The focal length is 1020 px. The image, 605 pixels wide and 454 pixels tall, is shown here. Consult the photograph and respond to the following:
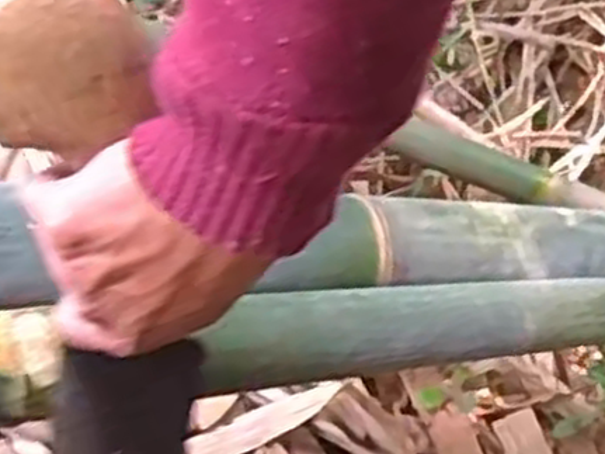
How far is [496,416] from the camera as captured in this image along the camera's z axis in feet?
3.347

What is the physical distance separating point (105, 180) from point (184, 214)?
4.1cm

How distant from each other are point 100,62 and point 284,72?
0.336 feet

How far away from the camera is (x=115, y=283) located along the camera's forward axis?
41.3 centimetres

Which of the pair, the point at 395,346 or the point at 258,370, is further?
the point at 395,346

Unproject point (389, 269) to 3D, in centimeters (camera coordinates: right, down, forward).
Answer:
(6.7, 3.2, 78.2)

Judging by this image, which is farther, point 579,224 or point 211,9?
point 579,224

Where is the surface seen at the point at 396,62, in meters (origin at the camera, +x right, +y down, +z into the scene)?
(0.031, -0.054, 0.336)

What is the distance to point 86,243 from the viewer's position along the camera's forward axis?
0.406 m

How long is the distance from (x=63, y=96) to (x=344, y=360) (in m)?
0.268

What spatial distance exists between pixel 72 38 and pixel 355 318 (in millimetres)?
283

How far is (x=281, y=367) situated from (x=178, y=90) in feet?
0.888

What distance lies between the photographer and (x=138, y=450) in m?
0.533

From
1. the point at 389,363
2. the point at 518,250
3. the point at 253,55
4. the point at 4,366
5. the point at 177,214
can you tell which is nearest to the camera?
the point at 253,55

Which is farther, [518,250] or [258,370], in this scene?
[518,250]

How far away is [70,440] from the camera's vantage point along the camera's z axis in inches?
20.52

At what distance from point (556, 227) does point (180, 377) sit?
0.464 m

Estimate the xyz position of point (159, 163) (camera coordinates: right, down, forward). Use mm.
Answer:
(-53, -23, 386)

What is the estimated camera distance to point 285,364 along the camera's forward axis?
58.4 centimetres

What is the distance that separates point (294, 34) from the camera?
1.042 feet

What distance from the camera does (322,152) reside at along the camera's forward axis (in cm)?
34.9

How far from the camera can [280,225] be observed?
14.82 inches

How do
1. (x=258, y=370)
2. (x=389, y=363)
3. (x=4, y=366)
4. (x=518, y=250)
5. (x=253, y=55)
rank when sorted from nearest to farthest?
(x=253, y=55), (x=4, y=366), (x=258, y=370), (x=389, y=363), (x=518, y=250)
